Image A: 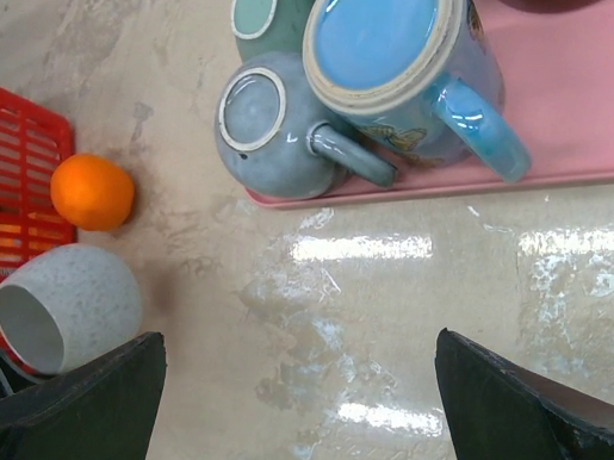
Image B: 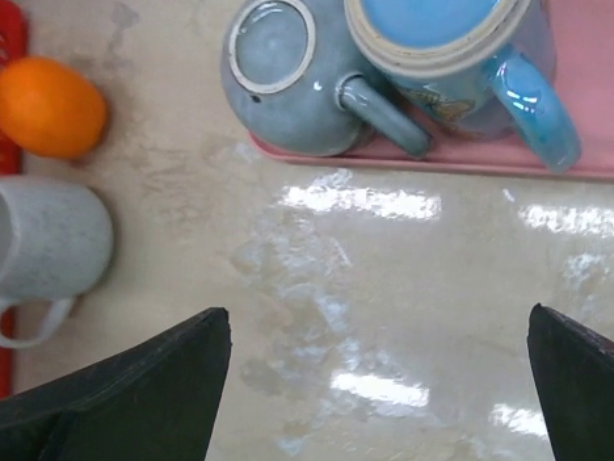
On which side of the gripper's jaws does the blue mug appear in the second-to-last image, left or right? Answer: right
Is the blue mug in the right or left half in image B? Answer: right
